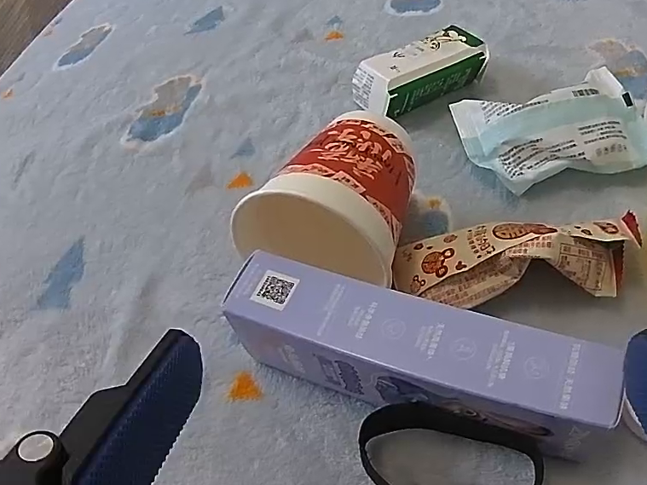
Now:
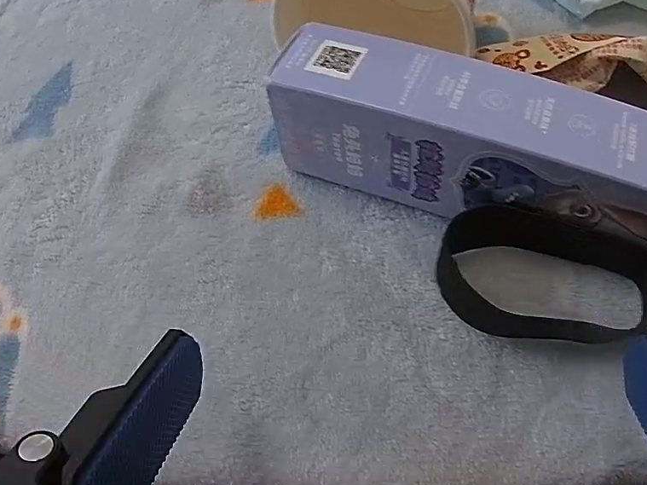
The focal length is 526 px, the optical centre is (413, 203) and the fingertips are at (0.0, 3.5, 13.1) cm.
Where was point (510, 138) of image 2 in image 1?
[401, 365]
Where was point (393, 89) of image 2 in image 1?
[314, 320]
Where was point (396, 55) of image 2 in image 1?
[320, 287]
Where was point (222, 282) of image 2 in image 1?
[202, 449]
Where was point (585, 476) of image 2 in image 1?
out of view
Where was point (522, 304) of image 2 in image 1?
[428, 477]
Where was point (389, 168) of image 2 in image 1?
[322, 372]
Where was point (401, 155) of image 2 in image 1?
[328, 366]
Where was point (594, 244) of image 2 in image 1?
[488, 431]
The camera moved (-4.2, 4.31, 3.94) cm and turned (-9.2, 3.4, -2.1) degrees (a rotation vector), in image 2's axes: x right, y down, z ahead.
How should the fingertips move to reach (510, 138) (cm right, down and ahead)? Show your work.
Same point in image 1: (401, 365)
Lens distortion: small
Corrected for the turn = (401, 365) rotated by (9.2, -3.4, 2.1) degrees = (366, 275)
Parallax in x = 366 - 510 = -144 px
Pixels from centre = 366 - 413 = -47 px
Depth = (focal length * move right - pixels from centre * move ahead) / parallax = (526 * (-4.2) - (-47) * 3.94) / (-144) = (-2209.2 - (-185.18)) / (-144) = -2024.02 / (-144) = 14.1 cm
Right of the camera = (x - centre x) * depth / focal length = (510 - 413) * 14.1 / 526 = 2.6 cm
Down from the camera = (y - centre y) * depth / focal length = (138 - 203) * 14.1 / 526 = -1.7 cm
Offset = (right, down, depth) - fingertips = (2.6, -1.7, 14.1) - (0.0, 3.5, 13.1) = (2.6, -5.2, 1.0) cm
Between the fingers? no
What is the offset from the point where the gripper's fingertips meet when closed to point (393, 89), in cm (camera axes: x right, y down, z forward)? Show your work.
Same point in image 1: (314, 320)
Lens distortion: small
Corrected for the turn = (314, 320) rotated by (9.2, -3.4, 2.1) degrees = (281, 230)
Parallax in y = 230 - 89 = 141 px
Pixels from centre = 230 - 203 = 27 px
Depth = (focal length * move down - pixels from centre * move ahead) / parallax = (526 * 4.31 - 27 * 3.94) / 141 = (2267.06 - 106.38) / 141 = 2160.68 / 141 = 15.3 cm
Right of the camera = (x - centre x) * depth / focal length = (393 - 413) * 15.3 / 526 = -0.6 cm
Down from the camera = (y - centre y) * depth / focal length = (89 - 203) * 15.3 / 526 = -3.3 cm
Offset = (right, down, depth) - fingertips = (-0.6, -3.3, 15.3) - (0.0, 3.5, 13.1) = (-0.6, -6.8, 2.2) cm
Between the fingers? no
